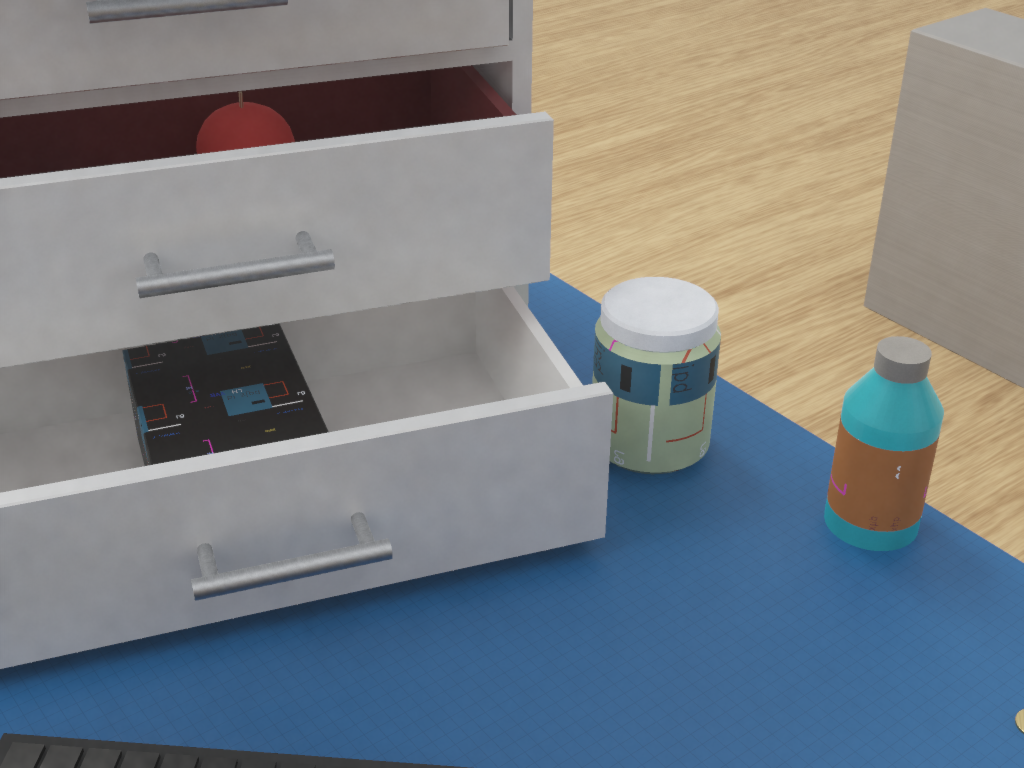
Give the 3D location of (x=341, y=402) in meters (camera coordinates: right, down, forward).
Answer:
(-0.115, 0.012, 0.907)

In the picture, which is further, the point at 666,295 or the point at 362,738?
the point at 666,295

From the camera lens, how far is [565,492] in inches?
30.05

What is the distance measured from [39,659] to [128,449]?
18.6 centimetres

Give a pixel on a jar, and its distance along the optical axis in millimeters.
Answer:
(658,371), 818 millimeters

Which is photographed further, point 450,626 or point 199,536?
point 450,626

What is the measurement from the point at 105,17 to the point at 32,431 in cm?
30.7

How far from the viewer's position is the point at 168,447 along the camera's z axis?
747 millimetres

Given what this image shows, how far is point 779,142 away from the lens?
3.473m

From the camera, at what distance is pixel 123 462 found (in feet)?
2.784

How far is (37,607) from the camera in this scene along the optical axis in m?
0.687

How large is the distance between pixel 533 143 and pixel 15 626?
0.377 meters

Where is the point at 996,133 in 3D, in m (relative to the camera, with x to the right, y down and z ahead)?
(0.852, -0.440, 2.371)

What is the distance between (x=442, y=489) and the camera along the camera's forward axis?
733 mm

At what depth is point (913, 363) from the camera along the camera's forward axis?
2.461ft

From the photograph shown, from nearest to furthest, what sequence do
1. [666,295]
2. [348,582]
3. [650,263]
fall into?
[348,582], [666,295], [650,263]

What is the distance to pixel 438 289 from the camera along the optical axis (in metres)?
0.786

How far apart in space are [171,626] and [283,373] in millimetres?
169
